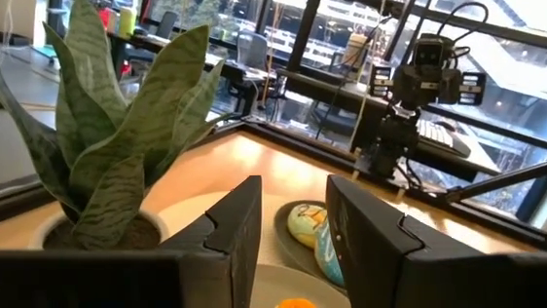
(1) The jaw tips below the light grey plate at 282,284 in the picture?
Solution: no
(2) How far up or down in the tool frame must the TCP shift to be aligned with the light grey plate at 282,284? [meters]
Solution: 0.206 down
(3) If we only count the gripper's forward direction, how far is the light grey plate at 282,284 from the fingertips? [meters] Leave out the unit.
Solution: 0.162
